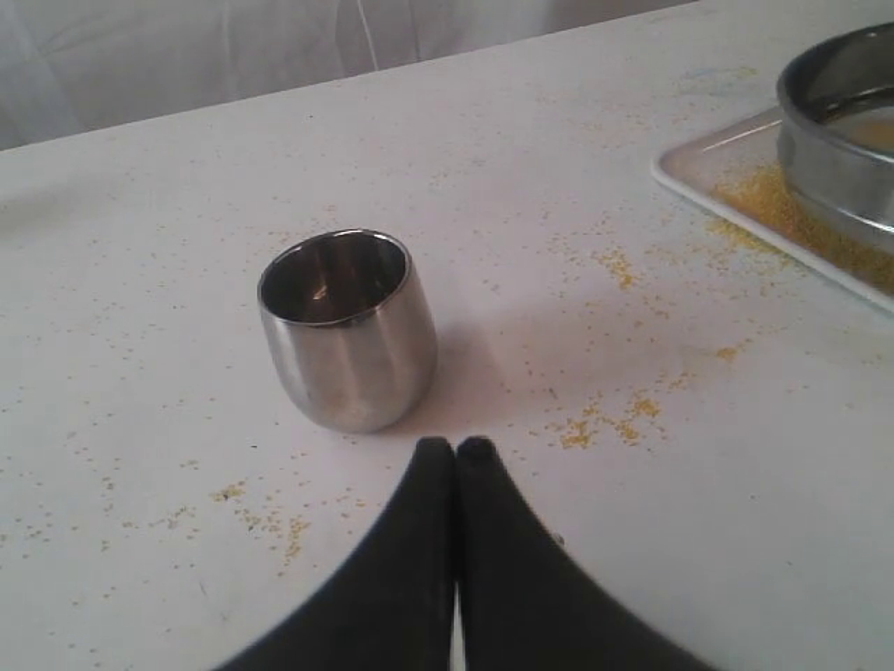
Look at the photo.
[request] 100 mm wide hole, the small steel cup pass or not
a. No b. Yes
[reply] b
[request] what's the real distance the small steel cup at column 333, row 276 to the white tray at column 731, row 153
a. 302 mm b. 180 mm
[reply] a
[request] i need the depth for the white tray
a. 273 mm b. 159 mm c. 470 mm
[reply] c
